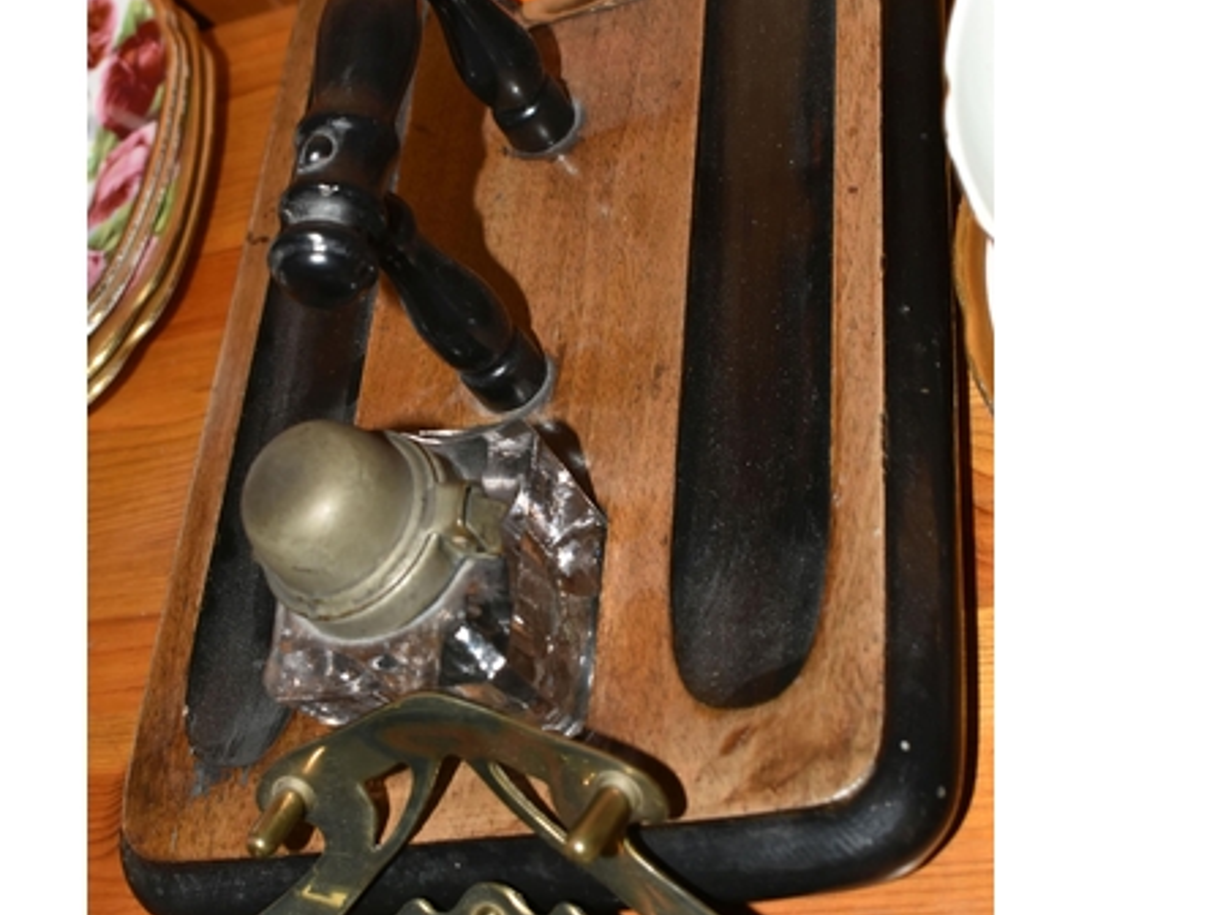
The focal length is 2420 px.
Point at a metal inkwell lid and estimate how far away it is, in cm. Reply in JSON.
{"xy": [360, 526], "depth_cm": 47.2}
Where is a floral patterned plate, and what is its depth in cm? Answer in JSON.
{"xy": [164, 238], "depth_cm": 65.1}
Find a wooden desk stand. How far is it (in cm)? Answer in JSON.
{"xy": [622, 404], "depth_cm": 54.8}
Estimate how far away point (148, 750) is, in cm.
56.1
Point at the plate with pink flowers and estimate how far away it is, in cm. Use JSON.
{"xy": [137, 164], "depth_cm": 66.7}
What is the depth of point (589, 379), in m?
0.556
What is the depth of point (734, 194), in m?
0.563
